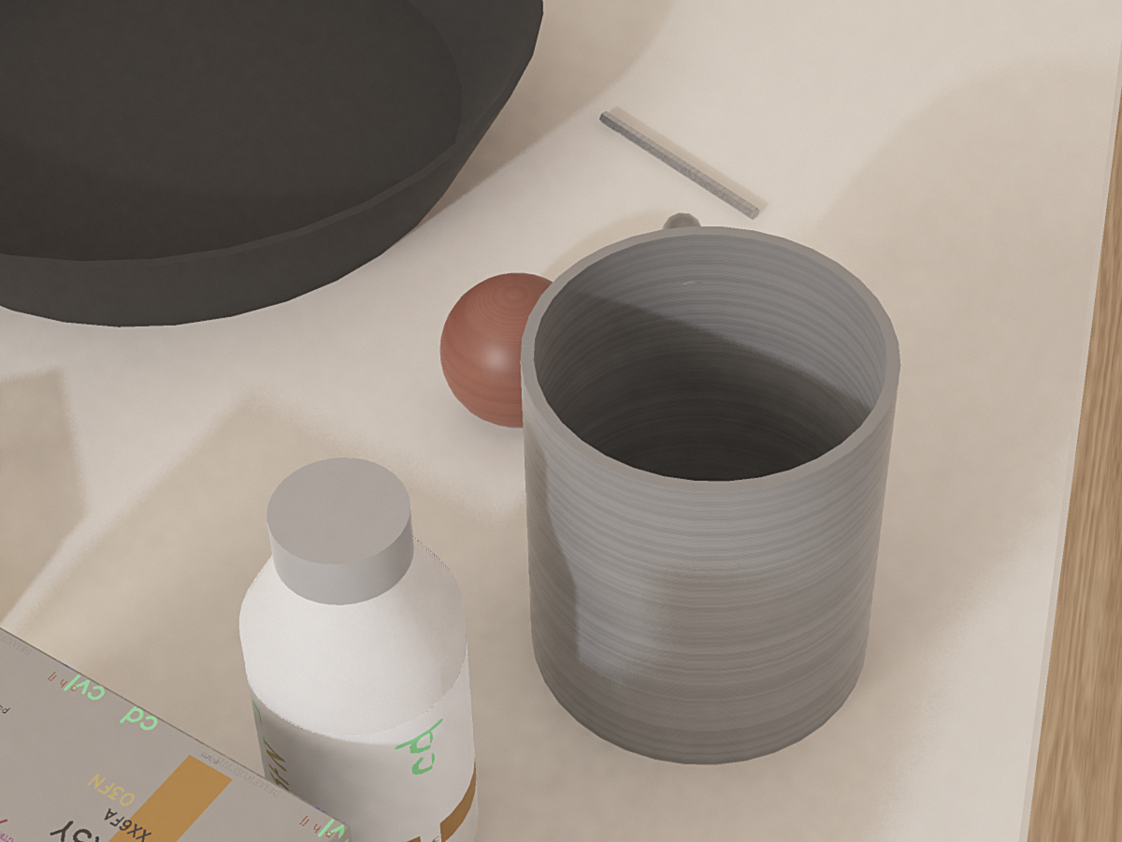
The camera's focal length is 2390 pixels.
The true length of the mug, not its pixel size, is 131 mm.
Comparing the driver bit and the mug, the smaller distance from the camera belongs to the mug.
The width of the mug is 84 mm.
